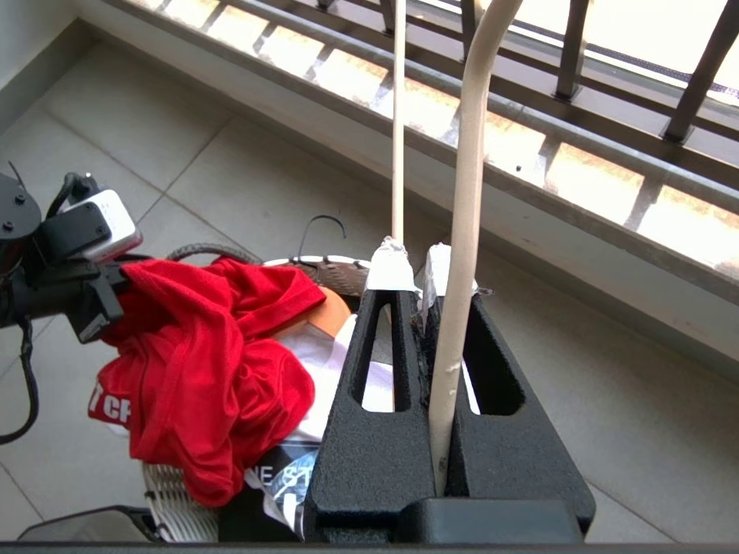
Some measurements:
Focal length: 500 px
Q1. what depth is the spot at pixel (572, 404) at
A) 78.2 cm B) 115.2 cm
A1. A)

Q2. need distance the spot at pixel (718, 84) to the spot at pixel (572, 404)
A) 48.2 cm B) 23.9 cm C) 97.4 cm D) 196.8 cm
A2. A)

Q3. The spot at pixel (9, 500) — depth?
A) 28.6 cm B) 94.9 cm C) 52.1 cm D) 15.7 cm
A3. B)

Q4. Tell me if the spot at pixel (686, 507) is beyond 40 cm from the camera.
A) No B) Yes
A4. B)

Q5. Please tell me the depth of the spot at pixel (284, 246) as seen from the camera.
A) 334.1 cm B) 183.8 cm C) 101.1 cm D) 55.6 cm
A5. C)

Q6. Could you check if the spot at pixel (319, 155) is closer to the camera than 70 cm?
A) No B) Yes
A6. A)

